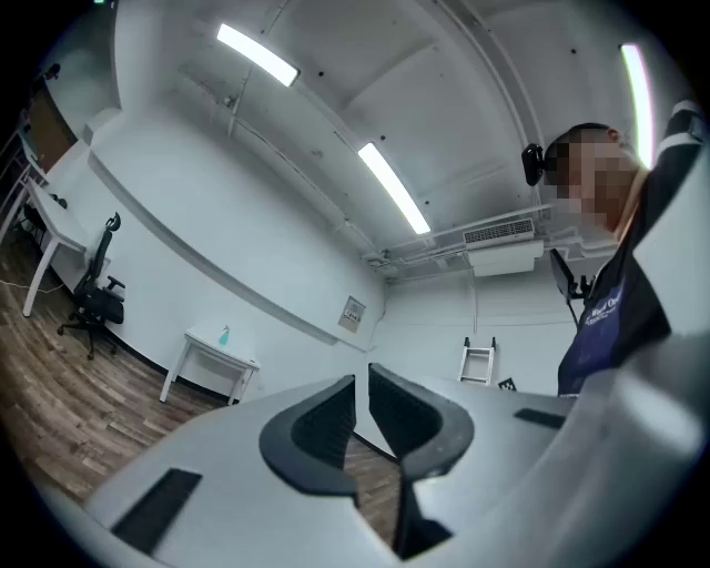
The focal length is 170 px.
<question>Give me the range from the camera to the point at x=235, y=399.
A) 24.5 feet
B) 2.4 feet
C) 11.3 feet
D) 5.2 feet</question>
<answer>D)</answer>
<question>Out of the point at x=377, y=185 and the point at x=337, y=294, which is closer in?
A) the point at x=337, y=294
B) the point at x=377, y=185</question>
<answer>B)</answer>
<question>Quick one: depth of the point at x=372, y=358?
A) 4.7 feet
B) 9.7 feet</question>
<answer>B)</answer>
<question>how far away is the point at x=480, y=240 from the camera in this shot
A) 3.6 feet
B) 6.0 feet</question>
<answer>B)</answer>
<question>How far away does the point at x=466, y=332 sit from the point where this was shot?
A) 1.1 feet
B) 3.8 feet
C) 7.0 feet
D) 2.0 feet</question>
<answer>C)</answer>
